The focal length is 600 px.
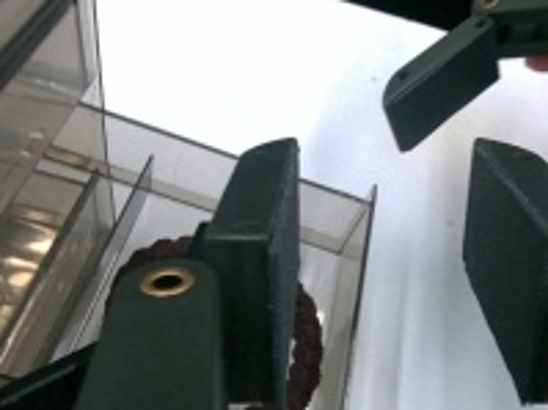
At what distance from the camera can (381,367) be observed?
0.678 feet

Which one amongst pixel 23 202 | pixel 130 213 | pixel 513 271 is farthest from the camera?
pixel 130 213

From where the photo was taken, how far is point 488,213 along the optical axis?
0.10 meters

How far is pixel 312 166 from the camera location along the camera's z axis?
0.26 meters

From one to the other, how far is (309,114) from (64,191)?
141 mm

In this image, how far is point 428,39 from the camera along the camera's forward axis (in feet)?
1.12

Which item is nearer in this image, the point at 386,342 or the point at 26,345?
the point at 26,345

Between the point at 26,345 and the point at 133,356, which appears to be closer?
the point at 133,356

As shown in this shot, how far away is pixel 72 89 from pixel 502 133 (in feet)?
0.73

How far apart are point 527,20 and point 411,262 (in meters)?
0.11

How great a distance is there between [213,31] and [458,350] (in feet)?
0.66

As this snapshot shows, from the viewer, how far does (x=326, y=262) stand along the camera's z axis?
0.749 ft

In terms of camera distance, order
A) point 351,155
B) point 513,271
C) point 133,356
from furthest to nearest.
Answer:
point 351,155 → point 513,271 → point 133,356

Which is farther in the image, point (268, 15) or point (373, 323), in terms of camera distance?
point (268, 15)

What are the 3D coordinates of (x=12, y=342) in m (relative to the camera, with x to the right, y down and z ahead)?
(-0.068, 0.036, 0.164)

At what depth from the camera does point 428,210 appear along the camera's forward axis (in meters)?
0.26

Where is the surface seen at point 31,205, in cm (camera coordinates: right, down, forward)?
(-5.9, 0.0, 15.5)

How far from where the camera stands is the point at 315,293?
22.0cm

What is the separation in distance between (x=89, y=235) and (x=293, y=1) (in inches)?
7.85

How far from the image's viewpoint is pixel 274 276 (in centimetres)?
7.9

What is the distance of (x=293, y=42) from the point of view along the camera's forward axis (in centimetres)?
31.7

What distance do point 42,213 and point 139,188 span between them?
0.106 ft

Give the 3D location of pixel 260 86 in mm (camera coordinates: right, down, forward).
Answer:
(-6, -57, 293)
